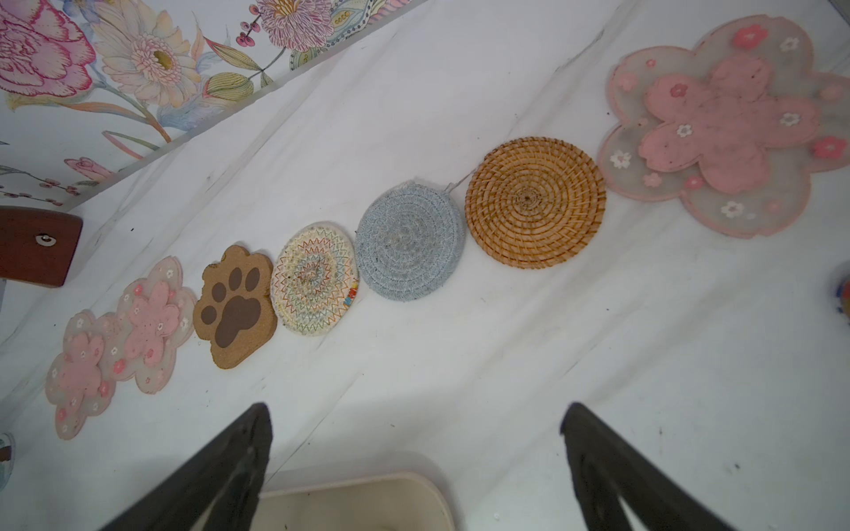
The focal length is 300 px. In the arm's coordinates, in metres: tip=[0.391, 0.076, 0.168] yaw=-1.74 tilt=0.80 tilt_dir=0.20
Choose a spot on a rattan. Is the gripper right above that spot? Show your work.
Rattan: at (535, 202)
Where the gripper would land: (478, 370)
Gap right in the picture: about 0.054 m
Gap up in the picture: about 0.124 m
Picture right, in the arm's axes = (cos(yaw), sin(yaw)) = (cos(-1.74), sin(-1.74)) = (-0.168, -0.986)
Picture up, in the arm's axes = (-sin(yaw), cos(yaw)) = (0.986, -0.168)
Move = gap right * picture right + gap up * picture up = 0.054 * (-0.168, -0.986) + 0.124 * (0.986, -0.168) = (0.113, -0.074) m
New position = tip + move = (0.391, 0.076) + (0.113, -0.074) = (0.504, 0.002) m
Length of the move = sqrt(0.113^2 + (-0.074)^2) = 0.135 m
Lined up (within 0.02 m)? 0.135 >= 0.02, so no
